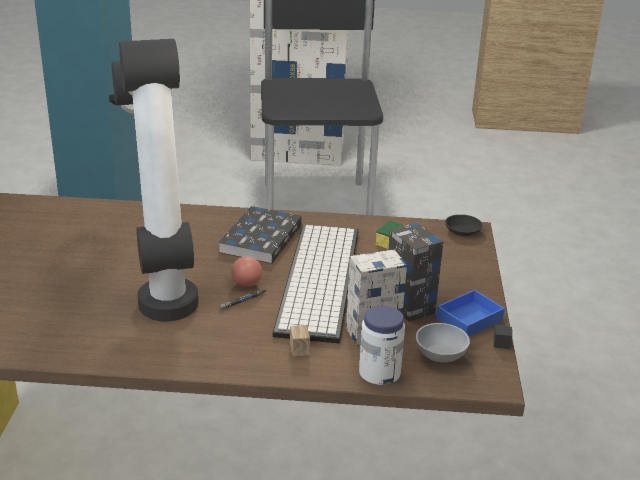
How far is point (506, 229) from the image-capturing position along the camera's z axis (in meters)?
3.58

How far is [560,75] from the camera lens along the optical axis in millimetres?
4289

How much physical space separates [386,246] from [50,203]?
81.6 cm

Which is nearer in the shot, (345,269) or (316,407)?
(345,269)

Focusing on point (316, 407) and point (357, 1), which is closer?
point (316, 407)

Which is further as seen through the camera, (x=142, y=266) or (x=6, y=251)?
(x=6, y=251)

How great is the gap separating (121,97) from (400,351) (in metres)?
0.78

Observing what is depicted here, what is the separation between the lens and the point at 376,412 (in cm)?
262.4

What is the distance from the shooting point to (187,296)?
1.83 meters

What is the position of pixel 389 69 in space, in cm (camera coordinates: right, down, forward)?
(38.6, -94.7, 514.0)

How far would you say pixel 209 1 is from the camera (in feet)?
20.36

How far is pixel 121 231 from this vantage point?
211.8 centimetres

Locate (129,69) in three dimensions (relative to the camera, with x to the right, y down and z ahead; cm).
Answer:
(-34.0, -30.4, 165.0)

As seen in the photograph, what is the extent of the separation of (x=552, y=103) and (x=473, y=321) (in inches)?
108.53

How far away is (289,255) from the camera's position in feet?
6.72

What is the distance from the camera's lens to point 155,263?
5.761ft

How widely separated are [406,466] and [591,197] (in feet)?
6.03
